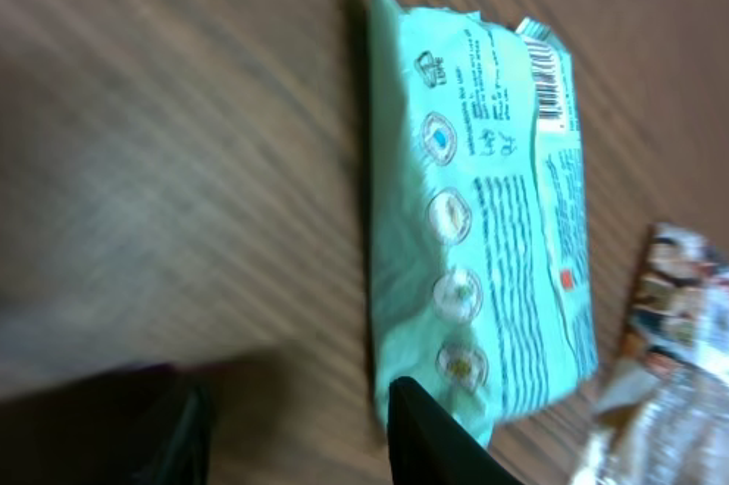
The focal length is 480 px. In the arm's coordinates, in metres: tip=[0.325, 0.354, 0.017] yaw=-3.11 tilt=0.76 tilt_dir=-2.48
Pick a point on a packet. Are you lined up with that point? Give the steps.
Packet: at (687, 406)
Where the gripper would land if it went straight down: (255, 373)
Error right in the picture ≈ 0.189 m
Error up in the picture ≈ -0.041 m
Picture right, in the arm's axes = (cos(yaw), sin(yaw)) = (cos(-3.11), sin(-3.11)) = (-1.000, -0.032)
Picture up, in the arm's axes = (-sin(yaw), cos(yaw)) = (0.032, -1.000)
Move = error right × picture right + error up × picture up = 0.189 × (-1.000, -0.032) + (-0.041) × (0.032, -1.000) = (-0.190, 0.035) m
New position = tip + move = (0.325, 0.354) + (-0.190, 0.035) = (0.135, 0.389) m
Length of the move = √((-0.190)² + 0.035²) = 0.193 m
Lined up (within 0.02 m)? 0.193 ≥ 0.02, so no
